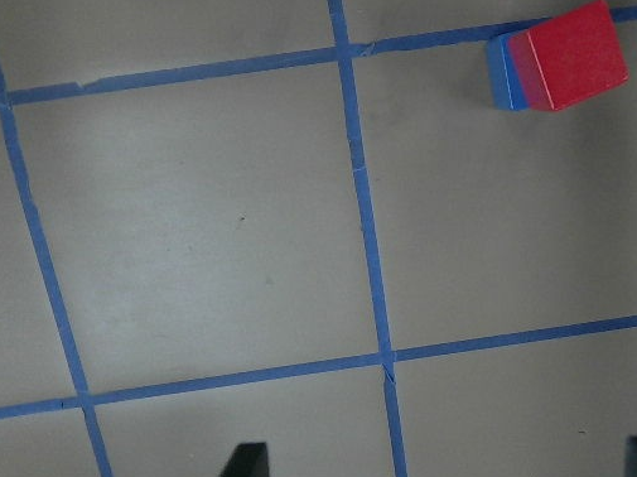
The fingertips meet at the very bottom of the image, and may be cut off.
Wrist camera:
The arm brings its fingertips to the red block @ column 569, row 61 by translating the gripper 8.4 centimeters right, 14.3 centimeters up and 19.2 centimeters forward.
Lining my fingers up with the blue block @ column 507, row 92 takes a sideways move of 5.7 centimeters right.
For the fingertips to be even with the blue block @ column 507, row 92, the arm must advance 24.4 centimeters.
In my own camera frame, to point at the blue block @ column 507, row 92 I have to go up.
